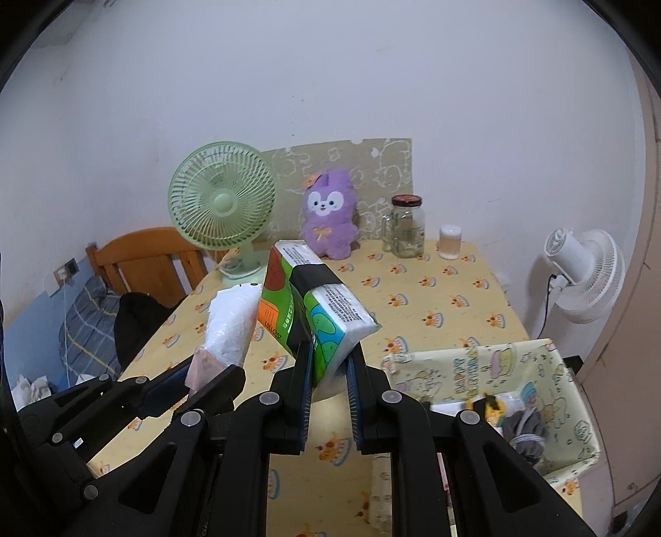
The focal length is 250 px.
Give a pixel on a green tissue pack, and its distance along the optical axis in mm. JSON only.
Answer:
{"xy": [314, 297], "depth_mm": 104}

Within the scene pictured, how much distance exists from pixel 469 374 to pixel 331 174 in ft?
1.779

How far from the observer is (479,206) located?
590 mm

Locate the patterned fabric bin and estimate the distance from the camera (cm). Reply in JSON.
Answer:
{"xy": [537, 364], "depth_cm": 20.0}

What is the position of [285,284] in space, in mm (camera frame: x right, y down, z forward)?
(-22, 0, 132)

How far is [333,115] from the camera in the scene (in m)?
0.534

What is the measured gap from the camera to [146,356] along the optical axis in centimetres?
38.3

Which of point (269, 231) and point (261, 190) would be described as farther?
point (269, 231)

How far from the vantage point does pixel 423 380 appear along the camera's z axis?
228 millimetres

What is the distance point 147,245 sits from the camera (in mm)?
798

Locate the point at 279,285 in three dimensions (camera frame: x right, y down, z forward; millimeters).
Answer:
(-27, 0, 136)

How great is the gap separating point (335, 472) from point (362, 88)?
2.401 ft

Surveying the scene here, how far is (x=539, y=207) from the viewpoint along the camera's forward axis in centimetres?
53.8

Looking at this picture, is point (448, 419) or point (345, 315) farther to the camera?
point (345, 315)

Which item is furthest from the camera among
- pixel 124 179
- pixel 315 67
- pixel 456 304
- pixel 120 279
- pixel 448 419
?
pixel 120 279

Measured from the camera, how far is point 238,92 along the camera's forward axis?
20.18 inches

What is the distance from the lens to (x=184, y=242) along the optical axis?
0.764 m

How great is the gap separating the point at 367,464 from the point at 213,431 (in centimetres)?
22.1

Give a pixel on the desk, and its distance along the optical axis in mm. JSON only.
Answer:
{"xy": [455, 288], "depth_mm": 455}

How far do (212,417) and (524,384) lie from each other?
1.024ft
